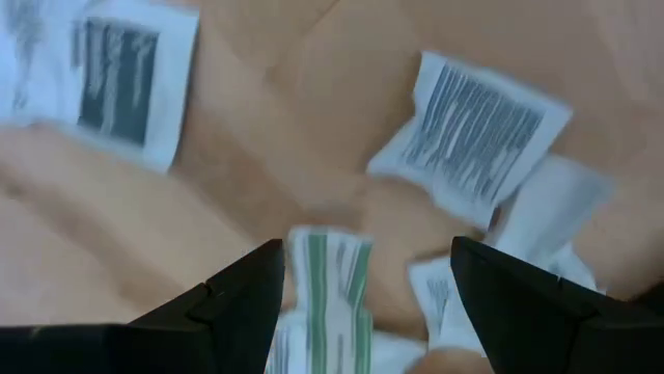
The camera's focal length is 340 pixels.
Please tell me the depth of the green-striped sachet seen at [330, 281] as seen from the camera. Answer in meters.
0.134m
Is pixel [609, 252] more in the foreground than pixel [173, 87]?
No
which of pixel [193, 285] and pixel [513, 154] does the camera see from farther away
Pixel [193, 285]
